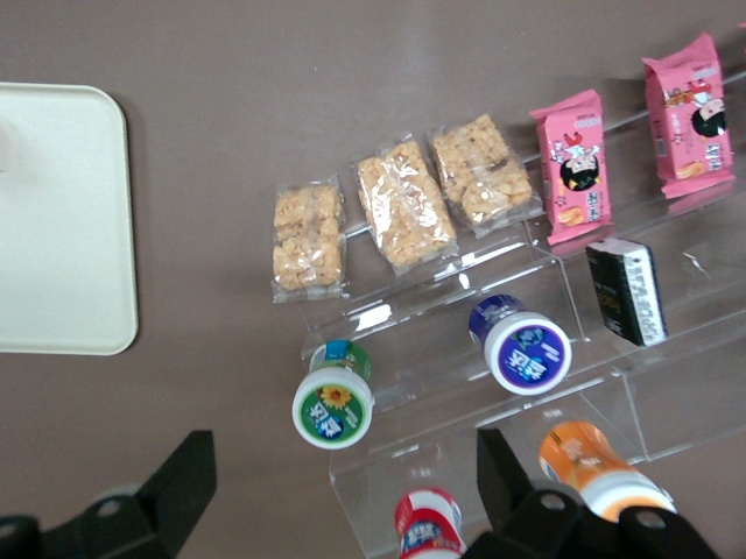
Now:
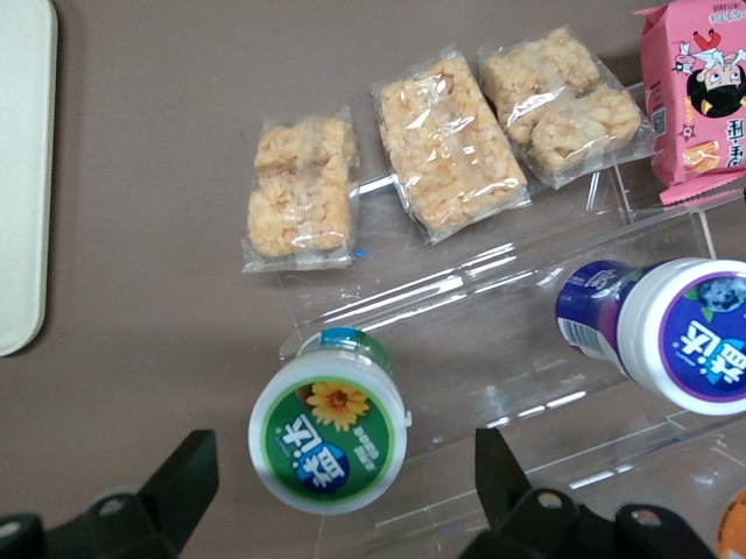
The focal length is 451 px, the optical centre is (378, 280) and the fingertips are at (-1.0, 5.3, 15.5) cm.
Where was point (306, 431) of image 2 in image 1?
[320, 410]
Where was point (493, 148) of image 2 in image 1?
[434, 212]
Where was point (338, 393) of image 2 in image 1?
[336, 391]
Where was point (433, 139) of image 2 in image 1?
[394, 202]
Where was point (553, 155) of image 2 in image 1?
[474, 216]
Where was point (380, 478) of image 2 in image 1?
[359, 431]
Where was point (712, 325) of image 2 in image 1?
[525, 351]
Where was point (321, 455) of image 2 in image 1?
[329, 421]
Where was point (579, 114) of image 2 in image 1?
[491, 187]
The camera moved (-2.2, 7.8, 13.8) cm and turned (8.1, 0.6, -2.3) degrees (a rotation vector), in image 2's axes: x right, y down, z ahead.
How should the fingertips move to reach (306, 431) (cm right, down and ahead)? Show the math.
Same point in image 1: (320, 410)
Lens distortion: small
Without the rotation = (320, 410) rotated by (-8.1, -0.6, 2.3) degrees = (305, 480)
Parallax in y = 480 − 431 = 49 px
Pixels from centre = 480 − 280 = 200 px
Depth = (focal length × move down − pixels from centre × move ahead) / parallax = (451 × 7.8 − 200 × 13.8) / 49 = (3517.8 − 2760) / 49 = 757.8 / 49 = 15.5 cm
Right of the camera = (x − centre x) × depth / focal length = (306 − 378) × 15.5 / 451 = -2.5 cm
Down from the camera = (y − centre y) × depth / focal length = (431 − 280) × 15.5 / 451 = 5.2 cm
Offset = (right, down, depth) − fingertips = (-2.5, 5.2, 15.5) − (-1.0, 5.3, 15.5) = (-1.5, -0.1, 0.0) cm
Between the fingers? yes
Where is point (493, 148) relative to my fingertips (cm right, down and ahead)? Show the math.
Same point in image 1: (434, 212)
Lens distortion: small
Without the rotation = (434, 212) rotated by (-8.1, -0.6, 2.3) degrees = (430, 278)
Parallax in y = 278 − 148 = 130 px
Pixels from centre = 278 − 280 = -2 px
Depth = (focal length × move down − pixels from centre × move ahead) / parallax = (451 × 7.8 − (-2) × 13.8) / 130 = (3517.8 − (-27.6)) / 130 = 3545.4 / 130 = 27.3 cm
Right of the camera = (x − centre x) × depth / focal length = (493 − 378) × 27.3 / 451 = 7.0 cm
Down from the camera = (y − centre y) × depth / focal length = (148 − 280) × 27.3 / 451 = -8.0 cm
Offset = (right, down, depth) − fingertips = (7.0, -8.0, 27.3) − (-1.0, 5.3, 15.5) = (8.0, -13.3, 11.8) cm
Between the fingers? no
